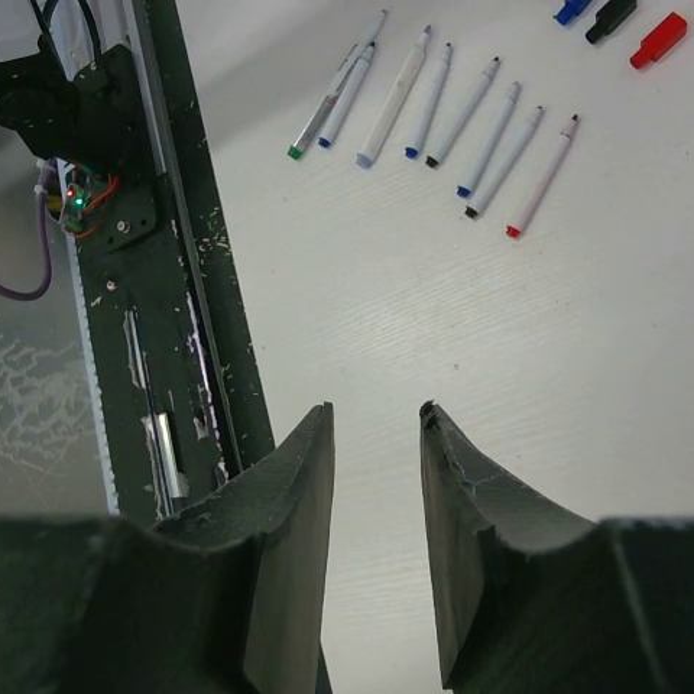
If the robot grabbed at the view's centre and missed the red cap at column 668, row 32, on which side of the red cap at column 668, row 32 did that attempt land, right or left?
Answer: Left.
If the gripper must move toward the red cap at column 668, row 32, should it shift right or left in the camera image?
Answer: Right.
